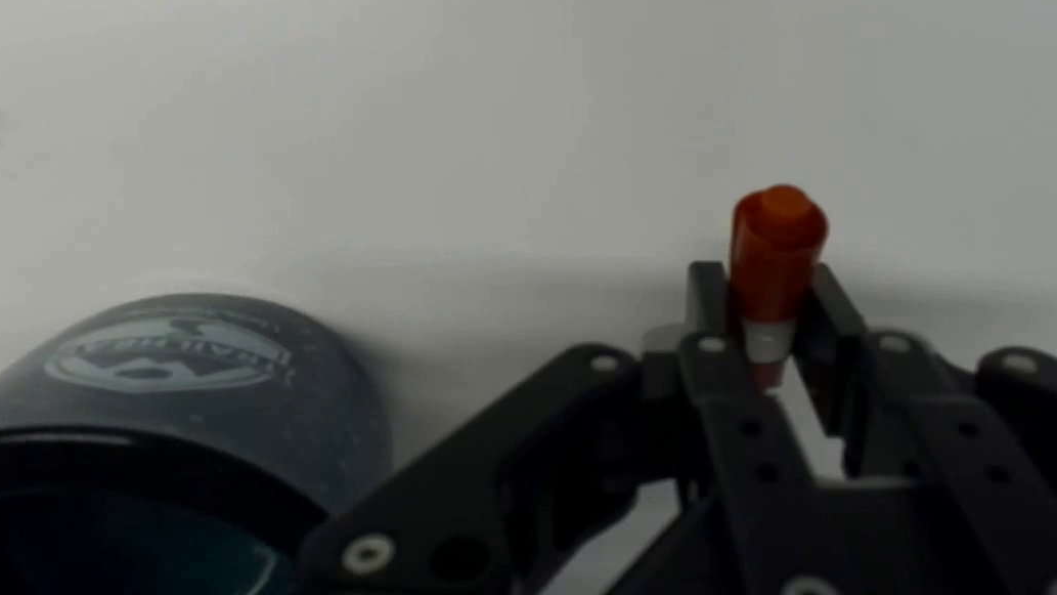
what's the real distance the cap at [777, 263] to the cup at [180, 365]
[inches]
4 in.
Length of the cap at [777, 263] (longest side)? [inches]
1 in.
